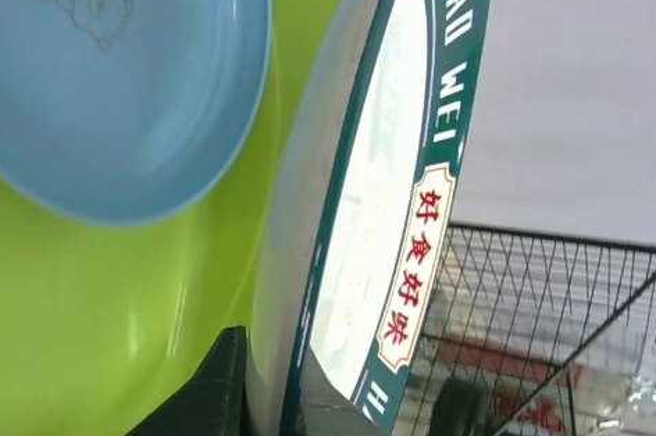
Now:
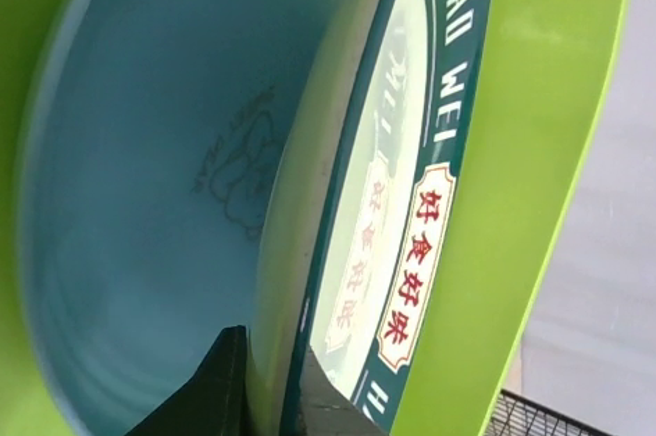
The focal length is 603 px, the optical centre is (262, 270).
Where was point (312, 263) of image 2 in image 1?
moved
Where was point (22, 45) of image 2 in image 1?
out of view
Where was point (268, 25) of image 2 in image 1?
out of view
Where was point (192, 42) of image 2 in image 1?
out of view
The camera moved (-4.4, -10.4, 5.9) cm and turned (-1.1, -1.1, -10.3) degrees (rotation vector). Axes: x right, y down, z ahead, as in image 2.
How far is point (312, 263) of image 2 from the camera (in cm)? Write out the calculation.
Same point in image 1: it moved, so can't triangulate
Estimated depth ~ 9.6 cm
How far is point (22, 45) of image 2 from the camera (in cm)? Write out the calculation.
Same point in image 1: out of view, so can't triangulate
Estimated depth ~ 13.2 cm
